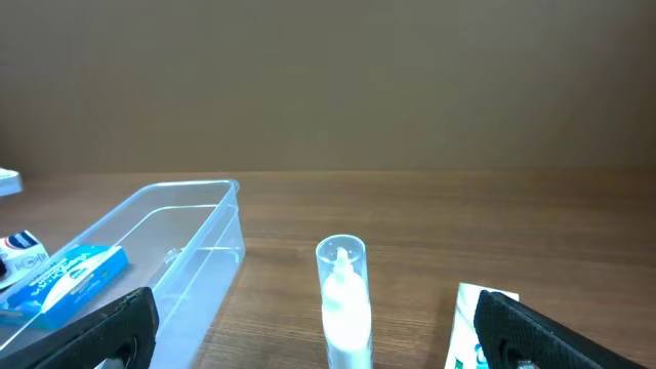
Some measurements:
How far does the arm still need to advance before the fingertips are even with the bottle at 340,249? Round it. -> 9 centimeters
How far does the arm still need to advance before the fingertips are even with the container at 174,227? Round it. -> 29 centimeters
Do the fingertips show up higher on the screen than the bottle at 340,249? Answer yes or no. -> no
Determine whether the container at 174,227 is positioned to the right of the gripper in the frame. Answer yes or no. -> no
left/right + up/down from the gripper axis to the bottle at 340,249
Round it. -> 1 centimeter right and 4 centimeters down
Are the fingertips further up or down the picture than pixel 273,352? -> up
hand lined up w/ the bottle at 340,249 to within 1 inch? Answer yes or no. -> no
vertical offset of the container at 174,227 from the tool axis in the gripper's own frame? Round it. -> 16 centimeters down
